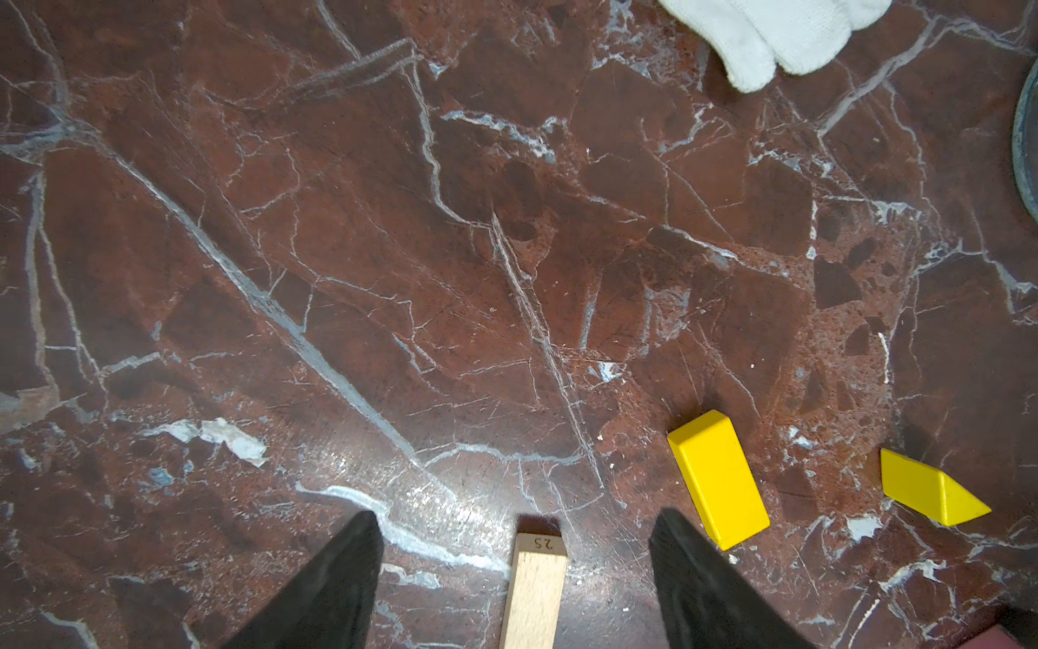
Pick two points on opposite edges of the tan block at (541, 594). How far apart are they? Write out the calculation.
Actual size ≈ 2.6 cm
Opposite edges: (509, 589), (561, 597)
Size in pixels = √((561 − 509)² + (597 − 589)²) = 53 px
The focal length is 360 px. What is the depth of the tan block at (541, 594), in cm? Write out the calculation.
Depth = focal length × actual size ÷ size in pixels = 360 × 2.6 ÷ 53 = 17.7 cm
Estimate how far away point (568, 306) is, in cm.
18.2
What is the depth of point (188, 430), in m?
0.172
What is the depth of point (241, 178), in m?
0.164
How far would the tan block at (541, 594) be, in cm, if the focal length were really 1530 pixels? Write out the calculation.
Depth = focal length × actual size ÷ size in pixels = 1530 × 2.6 ÷ 53 = 75.1 cm
